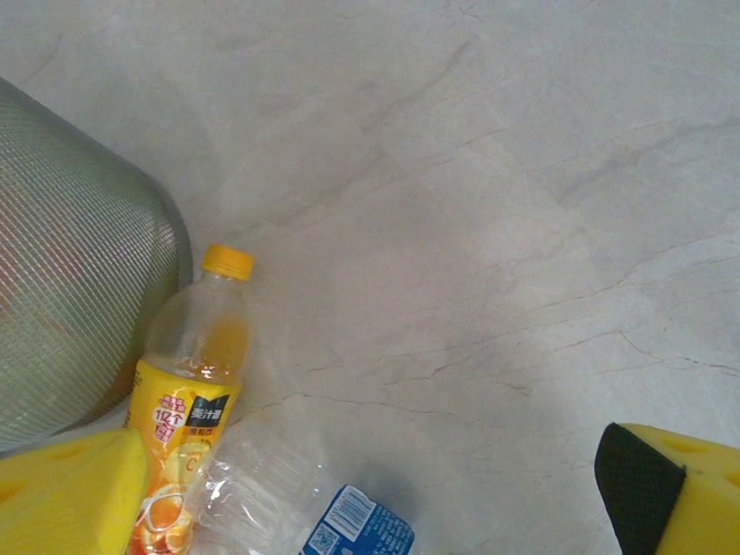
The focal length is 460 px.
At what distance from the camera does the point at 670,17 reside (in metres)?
0.284

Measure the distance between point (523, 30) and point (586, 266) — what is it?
0.543 feet

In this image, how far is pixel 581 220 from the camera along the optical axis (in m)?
0.278

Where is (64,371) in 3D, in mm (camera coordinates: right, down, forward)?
(-161, 50, 241)

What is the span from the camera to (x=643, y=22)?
28.8 cm

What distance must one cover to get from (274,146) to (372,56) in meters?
0.096

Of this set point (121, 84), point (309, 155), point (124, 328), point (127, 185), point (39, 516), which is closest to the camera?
point (39, 516)

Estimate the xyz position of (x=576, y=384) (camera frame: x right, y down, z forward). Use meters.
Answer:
(0.124, 0.062, 0.265)

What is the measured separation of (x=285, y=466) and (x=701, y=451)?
0.859 feet

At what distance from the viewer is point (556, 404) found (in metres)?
0.266

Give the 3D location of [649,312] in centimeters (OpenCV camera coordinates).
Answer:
(16.6, 2.0, 26.2)

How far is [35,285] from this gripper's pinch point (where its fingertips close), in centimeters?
19.9

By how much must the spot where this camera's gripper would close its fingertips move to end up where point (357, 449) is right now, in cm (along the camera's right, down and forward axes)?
(-0.6, 7.3, 19.4)

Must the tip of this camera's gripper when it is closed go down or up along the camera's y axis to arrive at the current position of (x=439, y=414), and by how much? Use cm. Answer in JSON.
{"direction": "down", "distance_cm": 4.8}

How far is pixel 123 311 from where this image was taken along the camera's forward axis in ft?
0.870

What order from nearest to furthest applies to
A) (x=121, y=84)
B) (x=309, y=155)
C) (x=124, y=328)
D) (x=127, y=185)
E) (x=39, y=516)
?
(x=39, y=516) → (x=124, y=328) → (x=127, y=185) → (x=309, y=155) → (x=121, y=84)

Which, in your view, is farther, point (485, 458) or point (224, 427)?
point (224, 427)

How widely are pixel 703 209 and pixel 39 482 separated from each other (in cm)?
32.4

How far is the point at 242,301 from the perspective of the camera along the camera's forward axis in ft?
0.987

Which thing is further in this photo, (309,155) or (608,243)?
(309,155)

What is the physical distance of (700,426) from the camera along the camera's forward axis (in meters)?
0.249

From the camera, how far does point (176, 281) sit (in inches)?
12.40

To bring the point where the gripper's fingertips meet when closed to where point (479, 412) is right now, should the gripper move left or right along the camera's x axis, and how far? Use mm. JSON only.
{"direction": "right", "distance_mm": 68}

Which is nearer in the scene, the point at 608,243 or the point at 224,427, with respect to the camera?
the point at 608,243

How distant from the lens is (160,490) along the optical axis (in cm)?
25.2

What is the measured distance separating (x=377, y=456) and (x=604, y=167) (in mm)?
229

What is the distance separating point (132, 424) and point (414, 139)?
25.1cm
